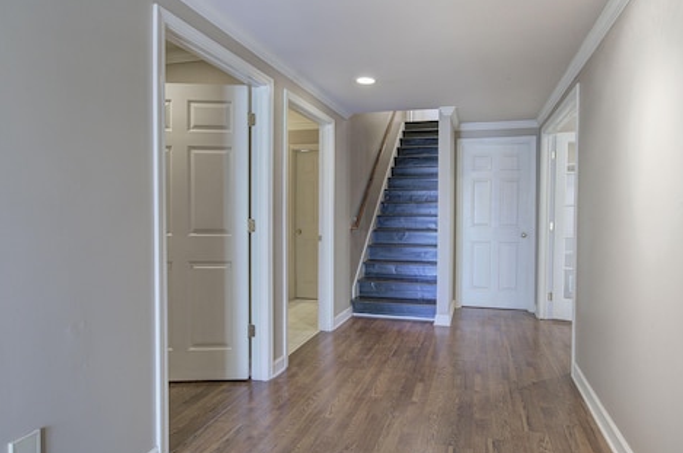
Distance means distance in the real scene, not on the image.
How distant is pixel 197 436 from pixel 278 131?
77.7 inches

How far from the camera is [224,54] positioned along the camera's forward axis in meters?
2.31

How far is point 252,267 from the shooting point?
284 cm

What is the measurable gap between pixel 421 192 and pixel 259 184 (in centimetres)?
334

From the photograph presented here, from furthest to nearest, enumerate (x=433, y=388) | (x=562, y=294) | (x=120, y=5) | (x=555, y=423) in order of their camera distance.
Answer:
(x=562, y=294)
(x=433, y=388)
(x=555, y=423)
(x=120, y=5)

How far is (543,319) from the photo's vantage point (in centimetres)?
419

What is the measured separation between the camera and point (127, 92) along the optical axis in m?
1.73

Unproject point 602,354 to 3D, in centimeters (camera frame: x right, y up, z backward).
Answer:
(145, -71, -206)

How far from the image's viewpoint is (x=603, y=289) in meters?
2.05

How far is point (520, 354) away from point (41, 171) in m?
3.32

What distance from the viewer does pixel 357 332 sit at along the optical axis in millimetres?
3980

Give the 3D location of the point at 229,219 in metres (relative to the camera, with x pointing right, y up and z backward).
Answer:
(-0.75, 0.05, -2.82)

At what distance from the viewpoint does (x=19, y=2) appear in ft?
4.46

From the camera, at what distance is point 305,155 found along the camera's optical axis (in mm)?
5608

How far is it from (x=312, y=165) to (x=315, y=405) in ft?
12.0

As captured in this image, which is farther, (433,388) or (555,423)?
(433,388)

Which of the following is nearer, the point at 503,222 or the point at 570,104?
the point at 570,104

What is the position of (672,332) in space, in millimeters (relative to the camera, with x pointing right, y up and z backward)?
(1190, -382, -1304)

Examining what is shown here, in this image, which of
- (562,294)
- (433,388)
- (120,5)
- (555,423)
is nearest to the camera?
(120,5)

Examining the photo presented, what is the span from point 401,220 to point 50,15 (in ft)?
14.5

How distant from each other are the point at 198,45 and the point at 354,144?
2724 mm

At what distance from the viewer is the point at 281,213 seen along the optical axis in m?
3.04

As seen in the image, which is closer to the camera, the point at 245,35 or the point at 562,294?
the point at 245,35
